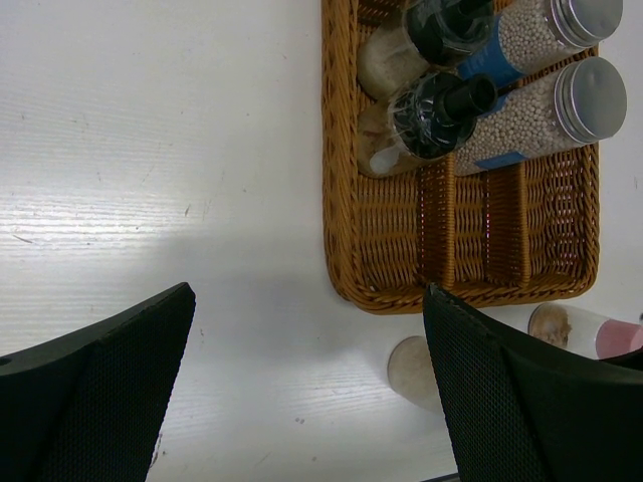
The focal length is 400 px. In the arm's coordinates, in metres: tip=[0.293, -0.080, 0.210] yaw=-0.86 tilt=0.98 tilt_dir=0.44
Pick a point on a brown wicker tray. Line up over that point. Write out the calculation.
Brown wicker tray: at (505, 236)
Going straight down, the gripper lands at: (226, 273)
Offset right in the image ≈ 0.267 m
Offset up in the image ≈ 0.038 m
Image right, in the arm's axes = (cos(yaw), sin(yaw)) = (cos(-0.86), sin(-0.86)) = (0.652, -0.758)
Image up, in the arm's axes = (-sin(yaw), cos(yaw)) = (0.758, 0.652)
Move = offset right * image right + offset up * image up = 0.267 * (0.652, -0.758) + 0.038 * (0.758, 0.652) = (0.203, -0.178) m
New position = tip + move = (0.293, -0.080) + (0.203, -0.178) = (0.496, -0.258) m
Distance to move = sqrt(0.203^2 + (-0.178)^2) = 0.270 m
Lined up before the move (within 0.02 m)? 0.270 >= 0.02, so no
